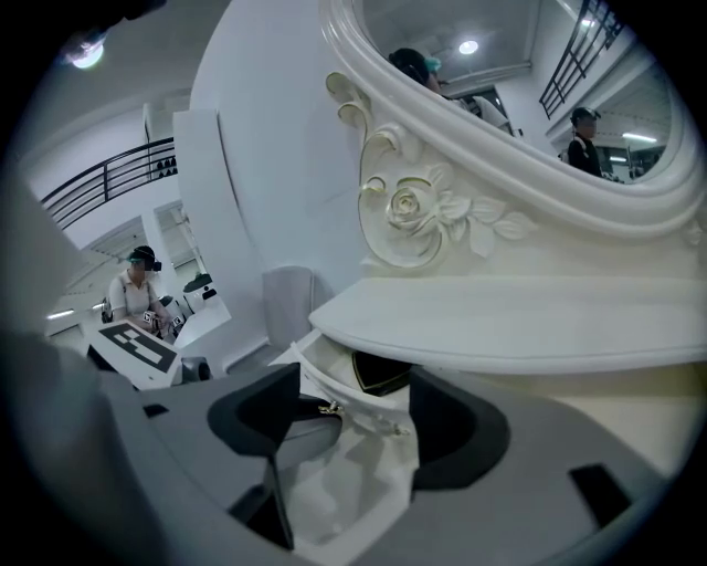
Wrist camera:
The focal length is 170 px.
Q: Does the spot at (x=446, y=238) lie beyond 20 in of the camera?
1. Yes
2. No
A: 2.
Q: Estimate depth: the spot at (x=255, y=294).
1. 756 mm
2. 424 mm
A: 1.
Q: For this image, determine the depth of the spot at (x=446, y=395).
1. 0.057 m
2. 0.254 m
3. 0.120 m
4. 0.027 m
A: 1.
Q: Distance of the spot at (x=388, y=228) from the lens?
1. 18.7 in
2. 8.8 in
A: 2.
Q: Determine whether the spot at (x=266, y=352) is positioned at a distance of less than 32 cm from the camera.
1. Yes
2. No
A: 2.
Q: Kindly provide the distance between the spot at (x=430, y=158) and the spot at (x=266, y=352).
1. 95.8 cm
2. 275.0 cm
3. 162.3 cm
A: 1.
